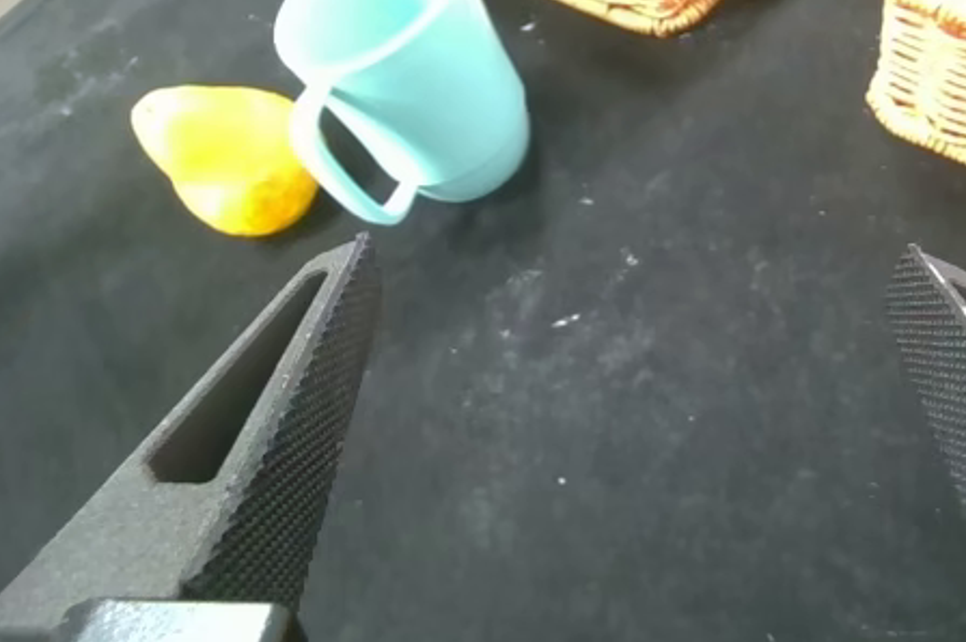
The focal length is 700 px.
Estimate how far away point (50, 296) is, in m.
0.395
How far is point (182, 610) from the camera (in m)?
0.066
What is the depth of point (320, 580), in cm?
26.4
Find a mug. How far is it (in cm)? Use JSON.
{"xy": [415, 65], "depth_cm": 25.6}
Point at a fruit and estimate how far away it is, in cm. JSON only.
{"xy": [223, 151], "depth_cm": 31.9}
